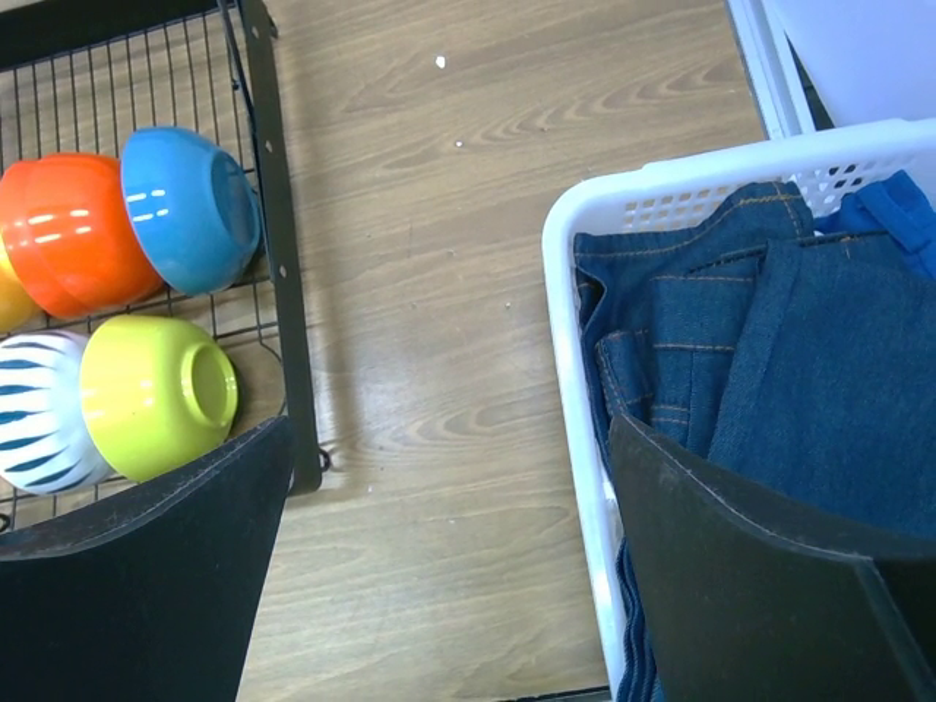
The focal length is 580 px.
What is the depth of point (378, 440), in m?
0.42
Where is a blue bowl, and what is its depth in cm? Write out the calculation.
Position in the image: (187, 205)
Opposite edges: (158, 128), (226, 287)
Apparent size = sqrt((226 - 158)^2 + (287 - 128)^2) = 173 px
Physical size ≈ 10.8 cm
Distance = focal length * physical size / apparent size = 580 * 10.8 / 173 = 36.2 cm
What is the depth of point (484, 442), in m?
0.41
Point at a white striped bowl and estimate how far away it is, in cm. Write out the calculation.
Position in the image: (37, 410)
Opposite edges: (30, 334), (58, 492)
Apparent size = sqrt((58 - 30)^2 + (492 - 334)^2) = 160 px
Physical size ≈ 10.4 cm
Distance = focal length * physical size / apparent size = 580 * 10.4 / 160 = 37.7 cm
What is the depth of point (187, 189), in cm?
35.5
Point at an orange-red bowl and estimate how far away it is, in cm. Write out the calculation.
Position in the image: (73, 234)
Opposite edges: (44, 157), (99, 309)
Apparent size = sqrt((99 - 44)^2 + (309 - 157)^2) = 162 px
Physical size ≈ 10.2 cm
Distance = focal length * physical size / apparent size = 580 * 10.2 / 162 = 36.5 cm
